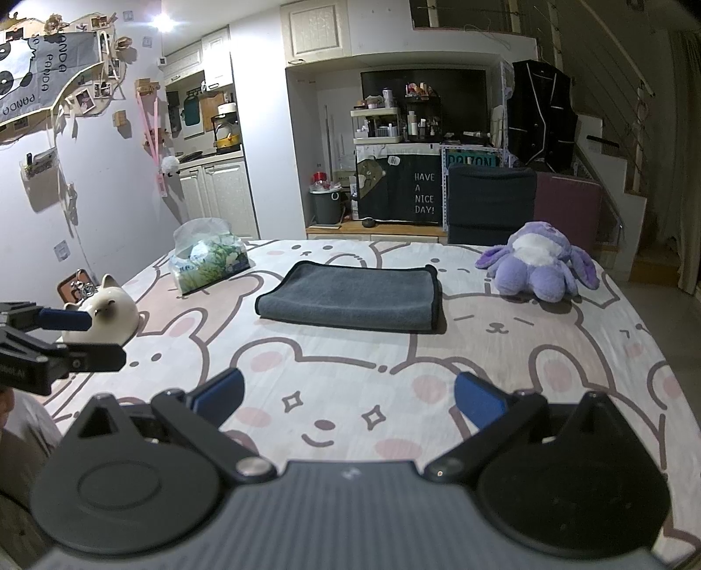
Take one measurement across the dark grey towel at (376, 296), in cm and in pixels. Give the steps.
Physical size ~ 30.2 cm
Edges: (267, 293), (439, 299)
Apparent size = sqrt((439 - 267)**2 + (299 - 293)**2) = 172 px
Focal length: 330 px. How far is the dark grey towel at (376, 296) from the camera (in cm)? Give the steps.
Distance = focal length * physical size / apparent size = 330 * 30.2 / 172 = 57.9 cm
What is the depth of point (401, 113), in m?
2.00
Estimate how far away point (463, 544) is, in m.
0.04
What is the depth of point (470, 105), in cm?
199.9
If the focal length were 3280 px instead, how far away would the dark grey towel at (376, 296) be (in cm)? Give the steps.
Distance = focal length * physical size / apparent size = 3280 * 30.2 / 172 = 575.9 cm
